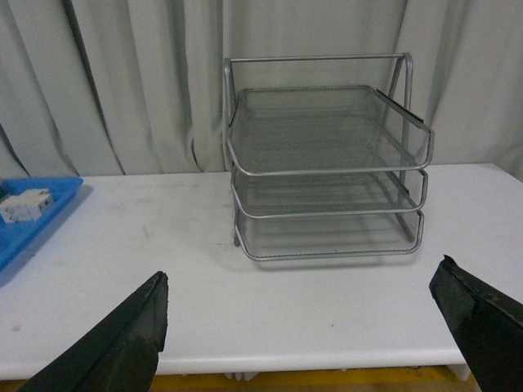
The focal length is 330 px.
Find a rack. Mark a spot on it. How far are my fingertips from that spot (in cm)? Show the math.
Where the fingertips would meet: at (287, 273), depth: about 10.0 cm
Rack: at (329, 131), depth: about 70.4 cm
Forward = object depth - fingertip depth = 70.4 - 10.0 = 60.4 cm
Right of the fingertips: about 13.9 cm
Down from the fingertips: about -17.2 cm
Distance = sqrt(forward^2 + right^2 + down^2) = sqrt(60.4^2 + 13.9^2 + (-17.2)^2) = 64.3 cm
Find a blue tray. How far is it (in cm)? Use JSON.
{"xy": [17, 234], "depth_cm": 57.6}
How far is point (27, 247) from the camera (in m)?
0.54
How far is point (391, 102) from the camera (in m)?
0.54
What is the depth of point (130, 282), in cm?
46.9
